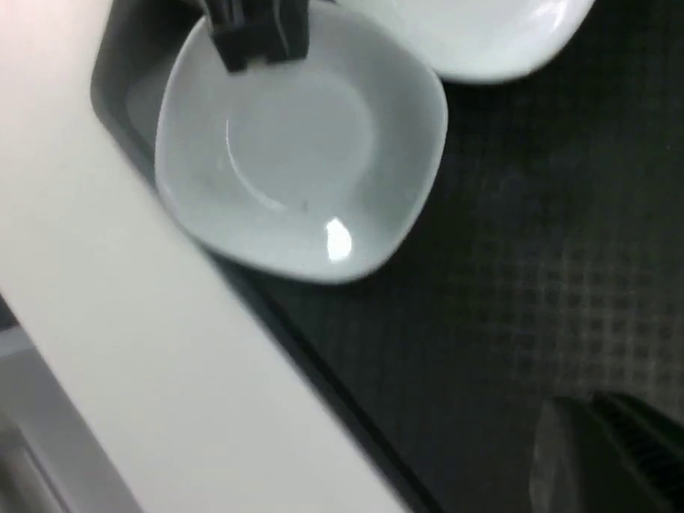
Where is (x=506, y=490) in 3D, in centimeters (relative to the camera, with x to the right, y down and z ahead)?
(7.6, 10.8, 31.3)

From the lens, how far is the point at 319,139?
349 mm

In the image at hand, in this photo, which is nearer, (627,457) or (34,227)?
(627,457)

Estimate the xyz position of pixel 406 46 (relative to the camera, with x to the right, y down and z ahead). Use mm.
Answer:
(30, -97, 319)

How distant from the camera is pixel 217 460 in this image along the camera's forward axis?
0.333 m

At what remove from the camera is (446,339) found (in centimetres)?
33.0

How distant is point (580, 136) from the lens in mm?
343

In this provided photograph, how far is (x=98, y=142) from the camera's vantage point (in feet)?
1.234

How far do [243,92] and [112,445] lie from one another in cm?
19.0

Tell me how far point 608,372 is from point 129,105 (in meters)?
0.283

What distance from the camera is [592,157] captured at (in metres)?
0.340

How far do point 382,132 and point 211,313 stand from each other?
12.6 centimetres

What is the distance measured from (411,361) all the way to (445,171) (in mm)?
97

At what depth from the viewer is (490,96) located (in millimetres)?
352

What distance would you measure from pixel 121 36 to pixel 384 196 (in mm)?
178

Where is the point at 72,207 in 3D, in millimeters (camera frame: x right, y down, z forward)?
(-147, -27, 371)

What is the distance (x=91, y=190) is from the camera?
371 mm

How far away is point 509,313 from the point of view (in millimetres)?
329

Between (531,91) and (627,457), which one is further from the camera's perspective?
(531,91)

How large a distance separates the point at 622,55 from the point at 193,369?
10.58 inches
